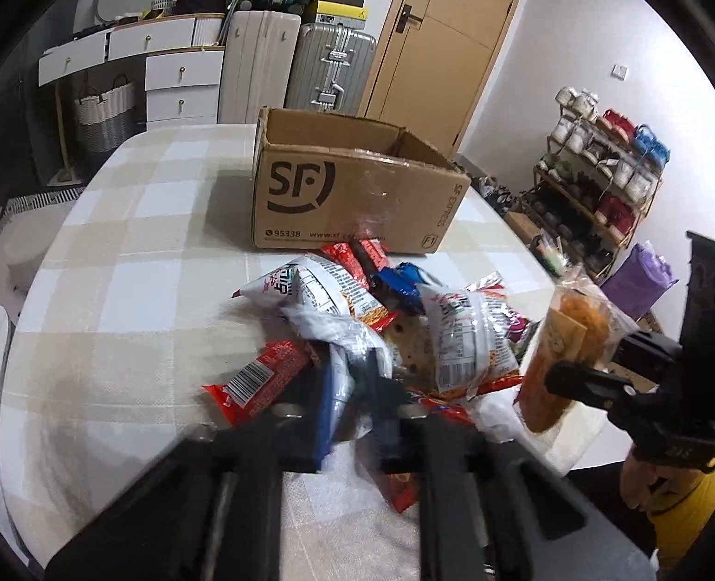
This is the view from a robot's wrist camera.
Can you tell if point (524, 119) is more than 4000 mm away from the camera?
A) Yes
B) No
B)
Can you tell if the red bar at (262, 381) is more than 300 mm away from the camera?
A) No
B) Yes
A)
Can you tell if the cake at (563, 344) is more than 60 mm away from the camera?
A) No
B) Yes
B)
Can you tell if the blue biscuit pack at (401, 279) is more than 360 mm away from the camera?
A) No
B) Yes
A)
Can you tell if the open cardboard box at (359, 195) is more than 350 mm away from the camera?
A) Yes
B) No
B)
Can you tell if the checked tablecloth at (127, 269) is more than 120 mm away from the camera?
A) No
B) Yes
B)
